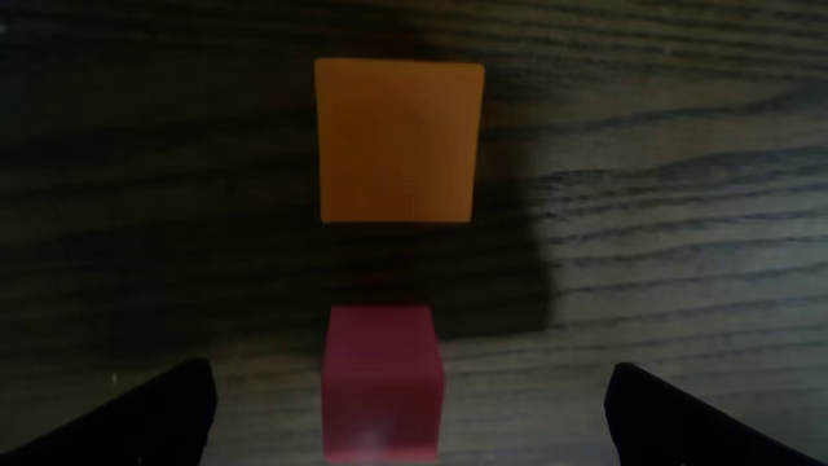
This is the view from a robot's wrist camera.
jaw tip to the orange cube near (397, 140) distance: 2.3 inches
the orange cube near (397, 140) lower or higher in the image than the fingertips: Higher
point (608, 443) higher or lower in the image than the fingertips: Lower
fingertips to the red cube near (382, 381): Left: 0.2 inches, up: 0.4 inches, back: 0.3 inches
